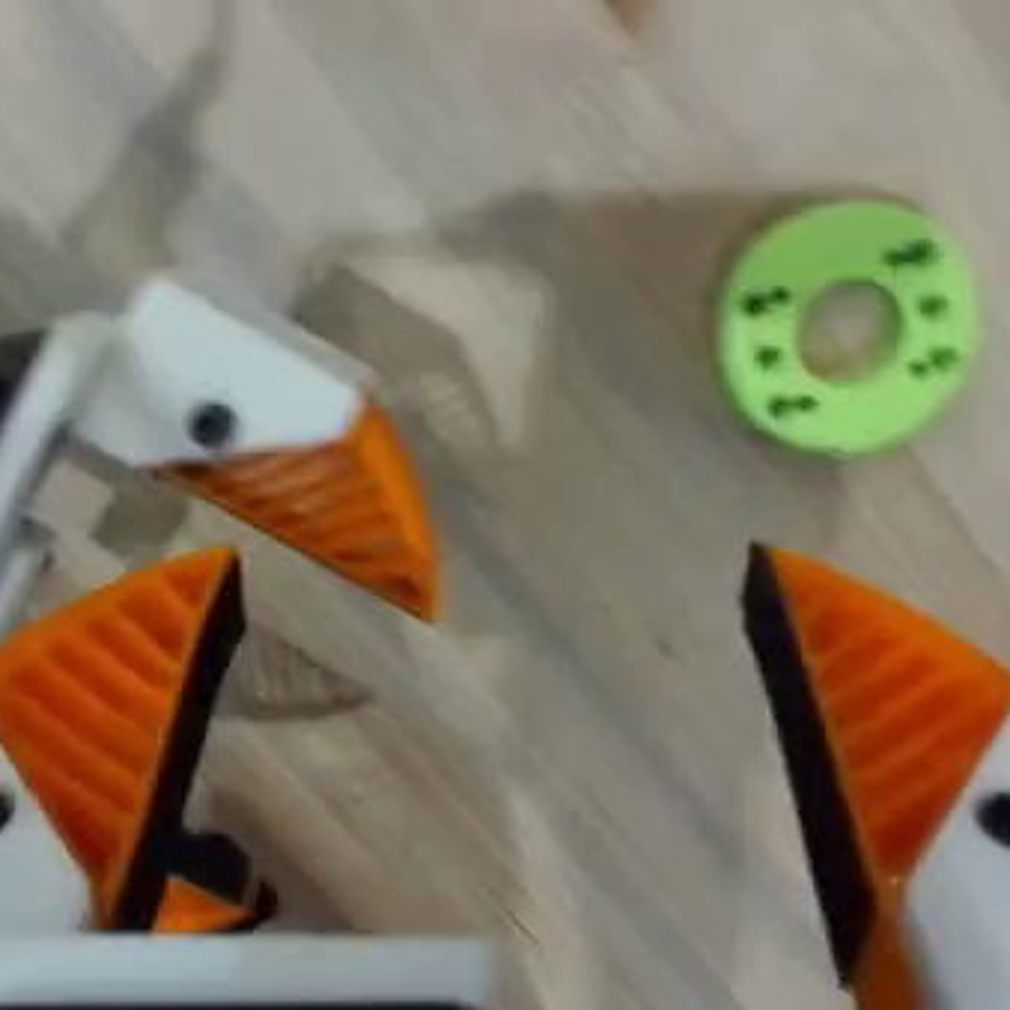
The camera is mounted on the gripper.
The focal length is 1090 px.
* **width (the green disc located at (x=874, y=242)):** 9 cm.
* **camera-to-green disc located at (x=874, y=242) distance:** 37 cm.
